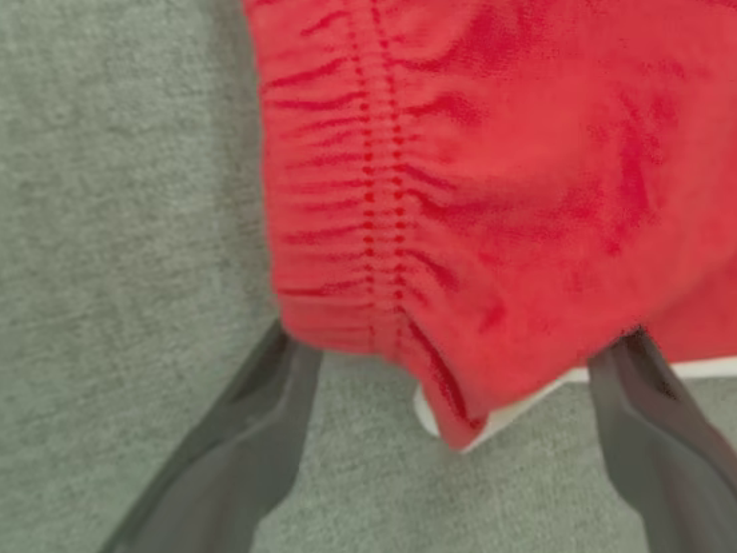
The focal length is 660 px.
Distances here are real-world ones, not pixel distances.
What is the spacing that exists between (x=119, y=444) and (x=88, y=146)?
4.1 cm

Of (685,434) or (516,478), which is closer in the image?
(685,434)

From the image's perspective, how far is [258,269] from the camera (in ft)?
0.323

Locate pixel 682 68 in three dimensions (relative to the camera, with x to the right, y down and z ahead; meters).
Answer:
(0.049, -0.033, 0.096)

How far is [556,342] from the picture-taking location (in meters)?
0.088

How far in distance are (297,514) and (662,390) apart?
58mm

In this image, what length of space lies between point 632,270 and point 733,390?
0.056 m

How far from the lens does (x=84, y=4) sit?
0.299 feet

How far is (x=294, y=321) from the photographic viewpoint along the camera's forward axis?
0.284 feet

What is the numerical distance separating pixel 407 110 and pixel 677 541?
0.190 feet

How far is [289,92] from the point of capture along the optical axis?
0.082m

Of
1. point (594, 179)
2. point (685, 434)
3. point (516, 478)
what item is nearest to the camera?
point (685, 434)

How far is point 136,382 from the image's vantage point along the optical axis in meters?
0.096

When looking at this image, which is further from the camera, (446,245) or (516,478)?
(516,478)

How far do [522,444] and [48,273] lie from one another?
0.254 feet

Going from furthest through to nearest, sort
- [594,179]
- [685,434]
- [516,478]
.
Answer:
[516,478] > [594,179] > [685,434]

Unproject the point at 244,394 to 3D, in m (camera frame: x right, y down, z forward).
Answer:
(-0.015, 0.014, 0.083)

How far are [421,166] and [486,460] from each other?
0.183ft

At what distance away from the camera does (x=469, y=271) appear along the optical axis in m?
0.084

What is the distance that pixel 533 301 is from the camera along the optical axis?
88 millimetres

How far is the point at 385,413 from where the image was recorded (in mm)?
106

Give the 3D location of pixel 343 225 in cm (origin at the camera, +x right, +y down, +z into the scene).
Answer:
(-0.3, -0.6, 8.2)
